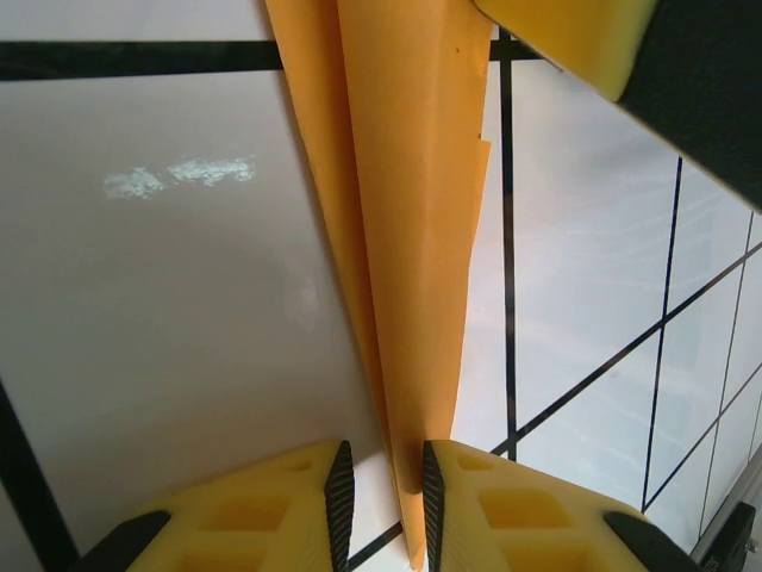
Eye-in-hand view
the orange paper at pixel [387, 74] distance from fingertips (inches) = 2.8
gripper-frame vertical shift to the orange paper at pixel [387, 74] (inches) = up by 2.7
